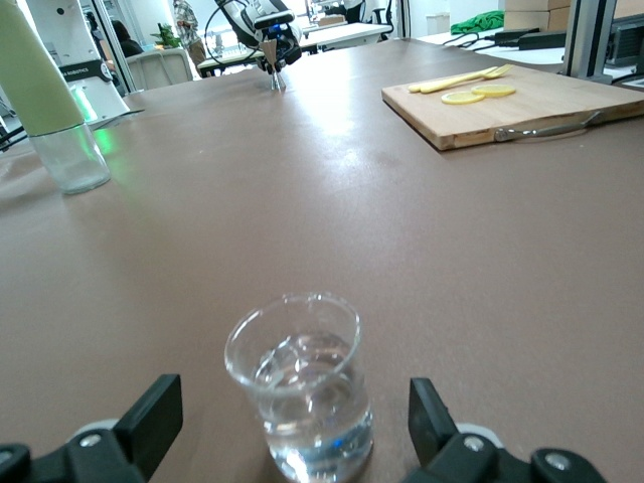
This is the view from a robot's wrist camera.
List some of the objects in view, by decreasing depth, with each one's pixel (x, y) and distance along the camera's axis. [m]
cardboard box: [556, 19]; 0.965 m
wooden fork: [492, 72]; 0.625 m
yellow lemon slice: [485, 90]; 0.540 m
yellow lemon slice: [457, 98]; 0.531 m
wooden cutting board: [541, 100]; 0.471 m
clear drinking glass: [294, 357]; 0.162 m

